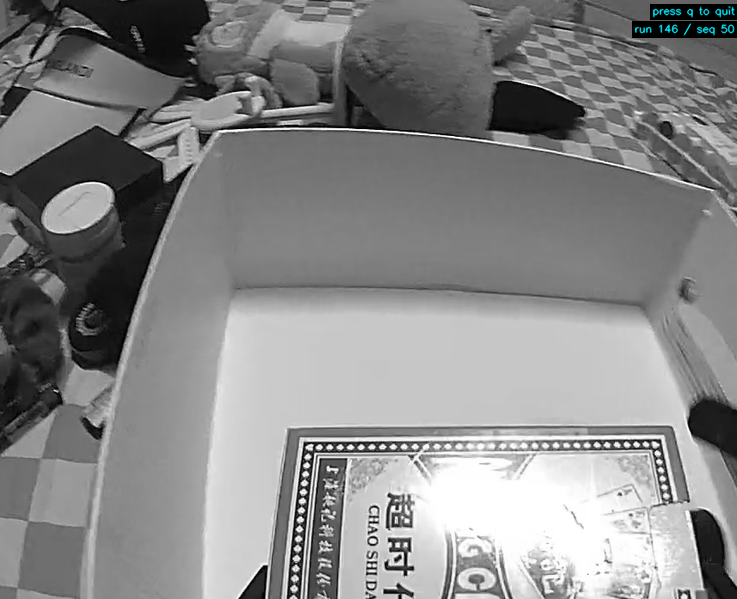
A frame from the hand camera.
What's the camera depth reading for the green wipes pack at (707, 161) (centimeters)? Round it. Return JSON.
{"result_cm": 50}
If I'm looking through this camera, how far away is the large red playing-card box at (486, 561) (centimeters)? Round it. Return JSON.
{"result_cm": 9}
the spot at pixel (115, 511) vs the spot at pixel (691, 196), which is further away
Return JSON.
{"result": "spot at pixel (691, 196)"}
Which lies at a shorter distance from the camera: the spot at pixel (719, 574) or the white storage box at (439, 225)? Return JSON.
{"result": "spot at pixel (719, 574)"}
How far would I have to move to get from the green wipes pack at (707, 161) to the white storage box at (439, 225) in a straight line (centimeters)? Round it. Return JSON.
{"result_cm": 40}
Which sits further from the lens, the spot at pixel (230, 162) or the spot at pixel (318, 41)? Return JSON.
{"result": "spot at pixel (318, 41)"}
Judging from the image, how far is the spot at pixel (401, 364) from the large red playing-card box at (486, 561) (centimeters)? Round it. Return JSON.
{"result_cm": 22}
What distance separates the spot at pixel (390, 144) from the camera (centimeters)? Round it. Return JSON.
{"result_cm": 28}
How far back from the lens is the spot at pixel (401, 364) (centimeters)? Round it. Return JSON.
{"result_cm": 31}
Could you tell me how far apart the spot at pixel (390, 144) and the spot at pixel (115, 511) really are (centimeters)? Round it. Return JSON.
{"result_cm": 22}
